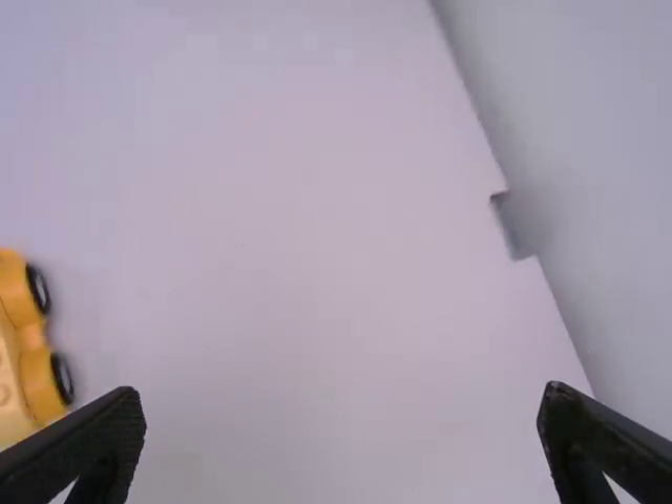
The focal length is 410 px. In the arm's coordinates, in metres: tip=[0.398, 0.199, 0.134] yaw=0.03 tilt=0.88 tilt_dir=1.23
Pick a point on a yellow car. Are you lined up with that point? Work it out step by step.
Yellow car: pixel (36, 382)
Where the gripper would land if lowered vertically: (226, 406)
Error right in the image: about -0.092 m
Error up in the image: about 0.011 m
Image right, in the arm's axes = (cos(yaw), sin(yaw)) = (cos(0.03), sin(0.03)) = (1.000, 0.030)
Image up, in the arm's axes = (-sin(yaw), cos(yaw)) = (-0.030, 1.000)
Move = error right * image right + error up * image up = -0.092 * (1.000, 0.030) + 0.011 * (-0.030, 1.000) = (-0.092, 0.008) m
Goal = tip + move = (0.398, 0.199) + (-0.092, 0.008) = (0.306, 0.207) m
Length of the move = sqrt((-0.092)^2 + 0.008^2) = 0.092 m
Lined up (within 0.02 m)? 0.092 >= 0.02, so no
